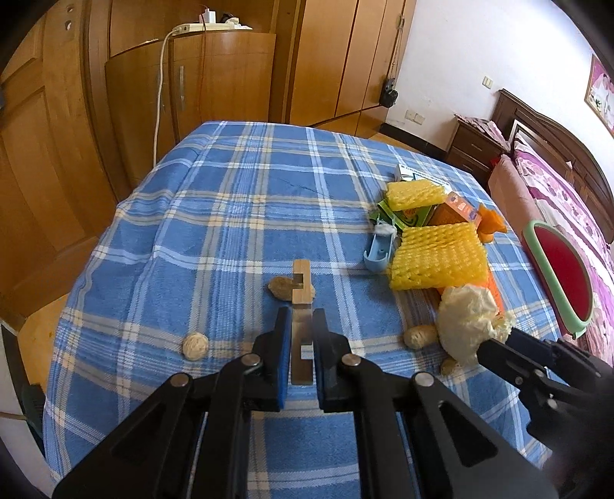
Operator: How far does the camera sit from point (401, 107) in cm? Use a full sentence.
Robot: The camera is separated from point (401, 107) by 174.0 cm.
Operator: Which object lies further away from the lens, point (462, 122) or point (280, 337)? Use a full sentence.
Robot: Seen from the camera, of point (462, 122) and point (280, 337) the further one is point (462, 122).
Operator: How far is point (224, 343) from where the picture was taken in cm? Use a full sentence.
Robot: The depth of point (224, 343) is 13.6 cm.
